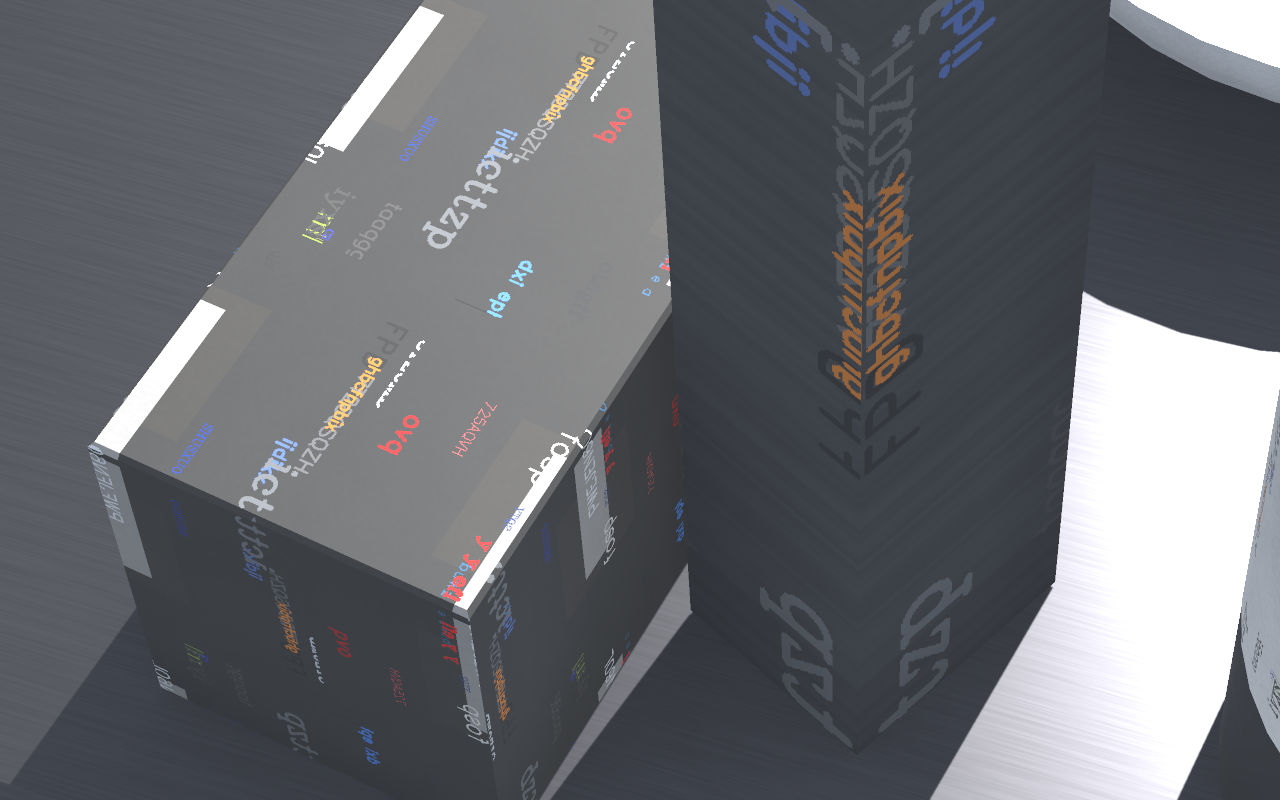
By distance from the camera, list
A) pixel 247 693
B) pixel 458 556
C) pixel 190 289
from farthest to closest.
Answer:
pixel 190 289 > pixel 247 693 > pixel 458 556

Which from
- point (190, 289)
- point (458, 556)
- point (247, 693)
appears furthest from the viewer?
point (190, 289)

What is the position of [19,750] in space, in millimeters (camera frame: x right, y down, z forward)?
(-100, 56, 581)

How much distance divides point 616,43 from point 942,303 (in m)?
0.098

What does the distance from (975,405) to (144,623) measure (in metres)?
0.140

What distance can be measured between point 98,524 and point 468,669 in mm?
108

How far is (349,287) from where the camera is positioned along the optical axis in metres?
0.541

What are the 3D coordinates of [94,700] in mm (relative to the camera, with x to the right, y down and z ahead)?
(-89, 49, 585)

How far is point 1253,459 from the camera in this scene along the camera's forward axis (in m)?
0.602

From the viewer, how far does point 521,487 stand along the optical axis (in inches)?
20.45

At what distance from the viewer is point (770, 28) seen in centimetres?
44.5

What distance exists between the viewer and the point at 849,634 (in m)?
0.544

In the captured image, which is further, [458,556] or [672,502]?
[672,502]

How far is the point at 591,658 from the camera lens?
0.567 metres

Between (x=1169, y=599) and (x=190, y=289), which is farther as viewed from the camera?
(x=190, y=289)

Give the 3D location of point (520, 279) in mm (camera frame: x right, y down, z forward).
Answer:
(-18, -18, 541)

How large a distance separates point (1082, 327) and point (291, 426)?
0.517ft

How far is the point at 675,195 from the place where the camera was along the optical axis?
49.6cm

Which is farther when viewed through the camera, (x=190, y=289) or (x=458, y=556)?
(x=190, y=289)

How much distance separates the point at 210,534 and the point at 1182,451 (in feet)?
0.562

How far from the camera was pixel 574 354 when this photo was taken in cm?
53.3

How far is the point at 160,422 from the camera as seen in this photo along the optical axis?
52.9cm

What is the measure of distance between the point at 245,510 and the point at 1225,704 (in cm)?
15.7
